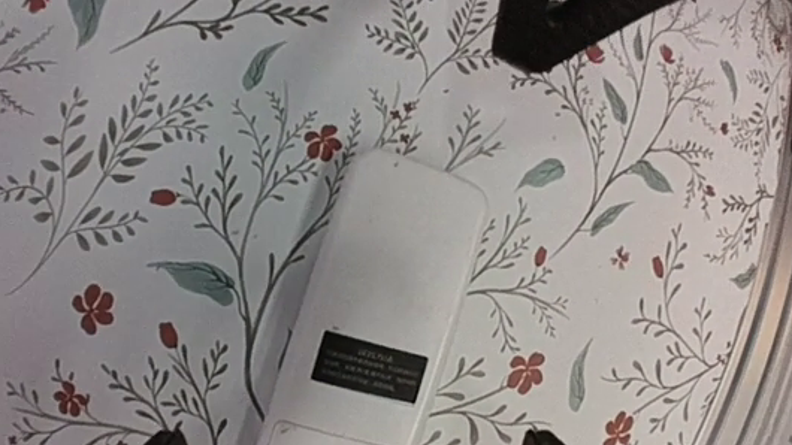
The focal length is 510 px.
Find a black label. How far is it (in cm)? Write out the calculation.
Position in the image: (354, 365)
Edges: (363, 392), (375, 345)
Size in pixels = sqrt((375 - 363)^2 + (392 - 345)^2) = 49 px
True size: about 1.6 cm
Depth = focal length * true size / size in pixels = 510 * 1.6 / 49 = 16.7 cm
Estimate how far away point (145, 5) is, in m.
0.184
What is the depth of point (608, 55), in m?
0.226
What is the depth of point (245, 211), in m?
0.180
